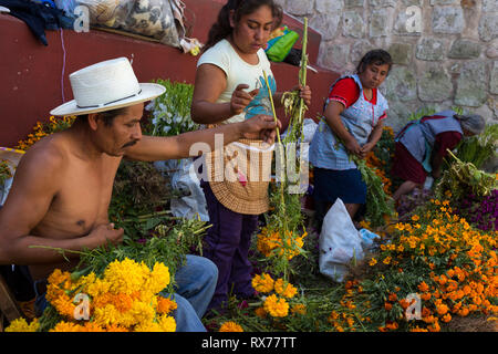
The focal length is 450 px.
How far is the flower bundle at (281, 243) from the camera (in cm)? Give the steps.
Endpoints: (256, 241), (303, 247)
Actual size ≈ 23.0 cm
Size in the image = √((303 - 256)² + (247 - 241)²) = 47 px
Depth = focal length × actual size / size in the image = 450 × 23.0 / 47 = 220.2 cm
